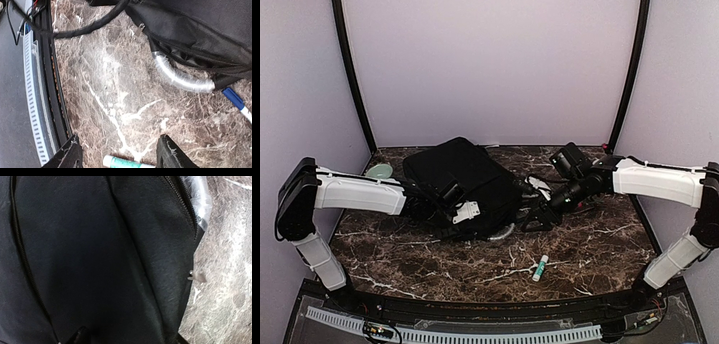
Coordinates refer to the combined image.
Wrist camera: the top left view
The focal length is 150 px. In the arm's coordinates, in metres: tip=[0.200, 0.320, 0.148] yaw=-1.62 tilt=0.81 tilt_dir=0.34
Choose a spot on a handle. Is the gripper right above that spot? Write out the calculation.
Handle: at (177, 76)
Going straight down, the gripper lands at: (154, 123)
Gap right in the image ~ 0.039 m
Gap up in the image ~ 0.066 m
Image right, in the arm's axes = (cos(yaw), sin(yaw)) = (cos(-1.62), sin(-1.62)) = (-0.049, -0.999)
Image up, in the arm's axes = (-sin(yaw), cos(yaw)) = (0.999, -0.049)
Move = gap right * image right + gap up * image up = 0.039 * (-0.049, -0.999) + 0.066 * (0.999, -0.049) = (0.064, -0.042) m
Target = tip + move = (0.200, 0.320) + (0.064, -0.042) = (0.264, 0.278) m
Distance to move = sqrt(0.064**2 + (-0.042)**2) = 0.077 m
Lined up (within 0.02 m)? 0.077 >= 0.02, so no
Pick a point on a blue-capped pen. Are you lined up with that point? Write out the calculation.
Blue-capped pen: at (242, 108)
Going straight down, the gripper lands at: (154, 123)
Gap right in the image ~ 0.134 m
Gap up in the image ~ 0.011 m
Image right, in the arm's axes = (cos(yaw), sin(yaw)) = (cos(-1.62), sin(-1.62)) = (-0.049, -0.999)
Image up, in the arm's axes = (-sin(yaw), cos(yaw)) = (0.999, -0.049)
Move = gap right * image right + gap up * image up = 0.134 * (-0.049, -0.999) + 0.011 * (0.999, -0.049) = (0.004, -0.134) m
Target = tip + move = (0.200, 0.320) + (0.004, -0.134) = (0.204, 0.186) m
Distance to move = sqrt(0.004**2 + (-0.134)**2) = 0.134 m
Lined up (within 0.02 m)? 0.134 >= 0.02, so no
